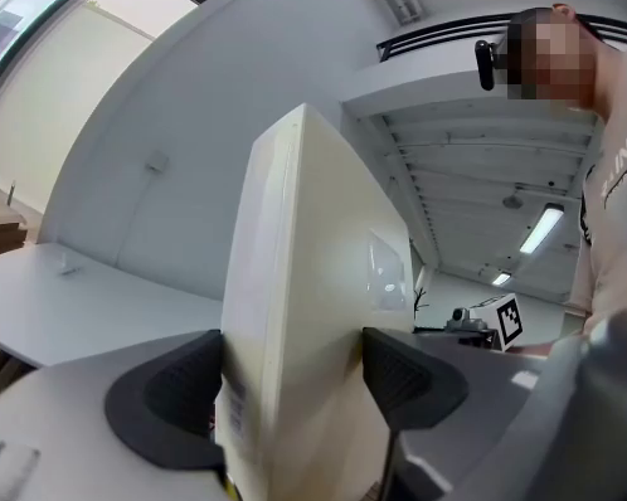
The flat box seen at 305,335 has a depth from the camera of 6.8 cm.
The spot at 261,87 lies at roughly 84.6 cm from the camera.
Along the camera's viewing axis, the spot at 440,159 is 171.5 cm out.
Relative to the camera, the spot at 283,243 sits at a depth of 6.9 cm.
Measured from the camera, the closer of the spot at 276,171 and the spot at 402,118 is the spot at 276,171.
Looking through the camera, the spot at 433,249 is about 394.6 cm away.
